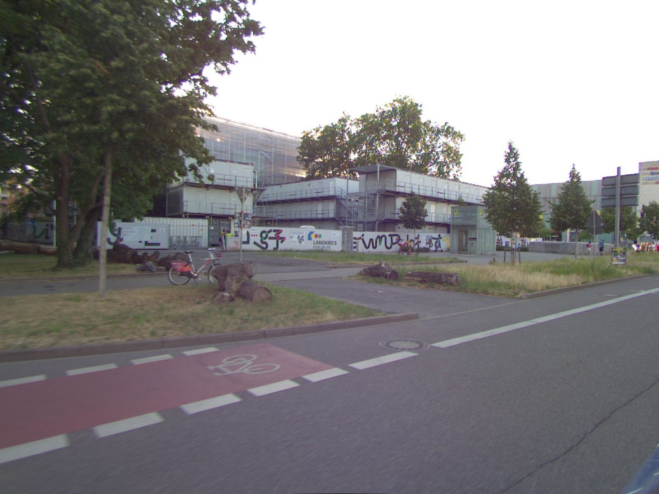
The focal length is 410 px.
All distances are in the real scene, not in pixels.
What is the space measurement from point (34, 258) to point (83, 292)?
13.1 metres

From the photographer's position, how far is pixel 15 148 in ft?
45.9

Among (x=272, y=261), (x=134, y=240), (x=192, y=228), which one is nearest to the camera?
(x=272, y=261)

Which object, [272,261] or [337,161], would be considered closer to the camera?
[272,261]

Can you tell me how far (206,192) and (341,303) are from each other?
114 ft

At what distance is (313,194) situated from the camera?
58059 mm

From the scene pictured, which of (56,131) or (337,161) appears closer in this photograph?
(56,131)

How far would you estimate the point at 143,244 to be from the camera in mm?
33209

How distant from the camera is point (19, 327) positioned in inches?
255

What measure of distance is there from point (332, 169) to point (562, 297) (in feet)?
183

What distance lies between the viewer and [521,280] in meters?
12.7

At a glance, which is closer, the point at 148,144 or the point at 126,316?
the point at 126,316

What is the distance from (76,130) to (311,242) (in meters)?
28.6

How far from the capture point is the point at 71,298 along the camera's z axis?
9.09m

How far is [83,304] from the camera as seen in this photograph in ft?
27.7

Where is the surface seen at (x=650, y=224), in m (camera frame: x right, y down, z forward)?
(30.53, -2.09, 37.79)

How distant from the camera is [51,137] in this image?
871 centimetres

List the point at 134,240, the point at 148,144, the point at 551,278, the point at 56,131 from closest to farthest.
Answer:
1. the point at 56,131
2. the point at 148,144
3. the point at 551,278
4. the point at 134,240

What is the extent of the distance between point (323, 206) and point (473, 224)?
24.9 meters

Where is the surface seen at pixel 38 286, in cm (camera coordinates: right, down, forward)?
(-785, 102, 1130)

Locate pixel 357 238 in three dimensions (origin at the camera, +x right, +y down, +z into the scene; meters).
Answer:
(2.80, -0.83, 40.31)

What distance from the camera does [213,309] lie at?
8201mm

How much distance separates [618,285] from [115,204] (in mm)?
18253
